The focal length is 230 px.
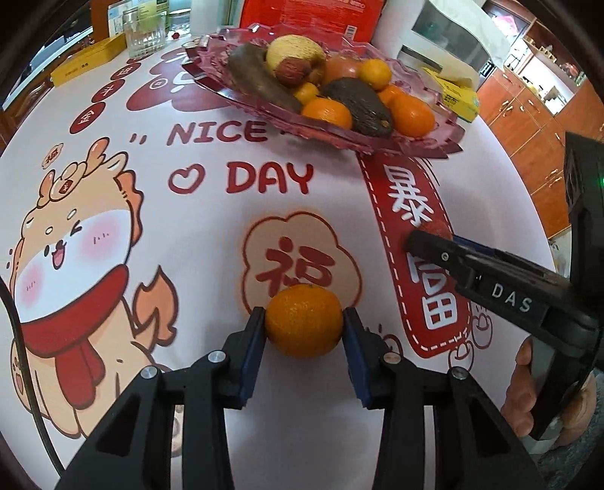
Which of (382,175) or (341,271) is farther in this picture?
(382,175)

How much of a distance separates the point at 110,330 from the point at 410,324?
0.208m

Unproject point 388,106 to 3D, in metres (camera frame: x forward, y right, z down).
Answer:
(0.169, 0.080, -0.137)

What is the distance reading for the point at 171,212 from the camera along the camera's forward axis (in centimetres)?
14.2

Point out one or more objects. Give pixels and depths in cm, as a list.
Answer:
- printed tablecloth (196, 234): 14.2 cm

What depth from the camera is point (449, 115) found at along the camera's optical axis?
0.173m

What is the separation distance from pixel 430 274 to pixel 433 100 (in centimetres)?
20.3

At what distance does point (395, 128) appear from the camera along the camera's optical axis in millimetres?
172

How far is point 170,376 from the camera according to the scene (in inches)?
2.65

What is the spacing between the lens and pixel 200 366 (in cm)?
7.0

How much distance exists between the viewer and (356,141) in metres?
0.110

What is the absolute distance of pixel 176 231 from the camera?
13.9 centimetres

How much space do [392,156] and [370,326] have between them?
17.5 cm

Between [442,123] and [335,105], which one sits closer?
[335,105]

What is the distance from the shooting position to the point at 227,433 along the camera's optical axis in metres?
0.102

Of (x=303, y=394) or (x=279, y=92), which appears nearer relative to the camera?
(x=303, y=394)

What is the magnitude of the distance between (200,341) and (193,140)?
16.2 centimetres

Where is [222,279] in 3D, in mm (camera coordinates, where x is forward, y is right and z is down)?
(136, -48, 15)
